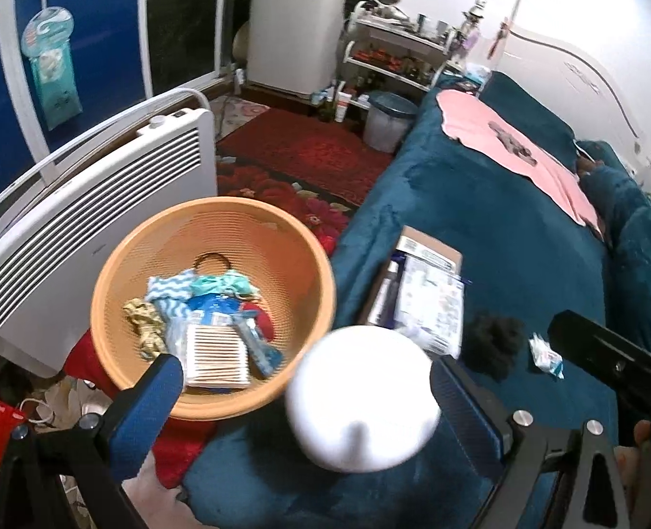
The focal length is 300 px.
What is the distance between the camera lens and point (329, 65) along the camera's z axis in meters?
1.416

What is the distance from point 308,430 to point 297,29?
5.339ft

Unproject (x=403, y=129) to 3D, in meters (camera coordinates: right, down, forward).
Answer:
(0.383, -0.657, 1.304)

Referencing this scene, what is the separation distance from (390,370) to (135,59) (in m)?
1.542

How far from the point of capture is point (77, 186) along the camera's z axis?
377mm

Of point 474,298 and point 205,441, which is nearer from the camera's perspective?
point 205,441

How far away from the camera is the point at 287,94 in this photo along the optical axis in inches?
58.89

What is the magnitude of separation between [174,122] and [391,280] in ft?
1.796

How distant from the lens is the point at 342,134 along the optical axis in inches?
59.17

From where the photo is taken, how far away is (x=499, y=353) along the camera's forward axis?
0.319 meters

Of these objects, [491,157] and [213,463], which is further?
[491,157]

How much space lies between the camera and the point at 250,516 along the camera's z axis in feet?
0.686

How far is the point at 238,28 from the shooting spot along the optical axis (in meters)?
1.326

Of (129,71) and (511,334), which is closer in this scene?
(511,334)

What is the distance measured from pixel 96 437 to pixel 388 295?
261 mm

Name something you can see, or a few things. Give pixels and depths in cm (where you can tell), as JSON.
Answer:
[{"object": "orange mesh basket", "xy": [306, 260]}, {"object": "white panel heater", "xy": [83, 236], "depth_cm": 44.6}, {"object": "teal bedspread", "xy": [479, 222], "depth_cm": 54.0}, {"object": "pink cloth", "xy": [507, 149], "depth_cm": 86.1}, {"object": "white cylinder", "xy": [361, 416], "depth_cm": 15.1}, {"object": "red flowered rug", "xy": [310, 159], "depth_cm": 130.8}]

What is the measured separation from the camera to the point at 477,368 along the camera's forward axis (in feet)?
1.083

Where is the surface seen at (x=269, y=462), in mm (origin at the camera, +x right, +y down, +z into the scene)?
(-54, 198, 245)
